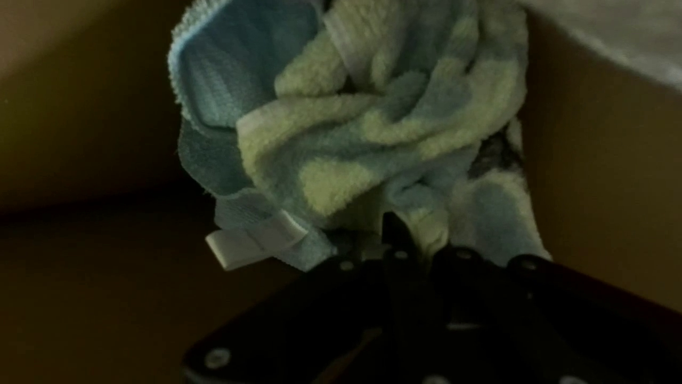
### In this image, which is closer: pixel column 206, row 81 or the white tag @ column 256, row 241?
pixel column 206, row 81

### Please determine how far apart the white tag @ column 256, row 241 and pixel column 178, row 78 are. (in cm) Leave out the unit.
7.1

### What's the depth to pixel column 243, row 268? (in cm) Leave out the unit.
21.2

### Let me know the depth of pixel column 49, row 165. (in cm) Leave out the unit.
18.5

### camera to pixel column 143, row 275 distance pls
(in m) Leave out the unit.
0.187

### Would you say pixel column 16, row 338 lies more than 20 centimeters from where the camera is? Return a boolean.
false

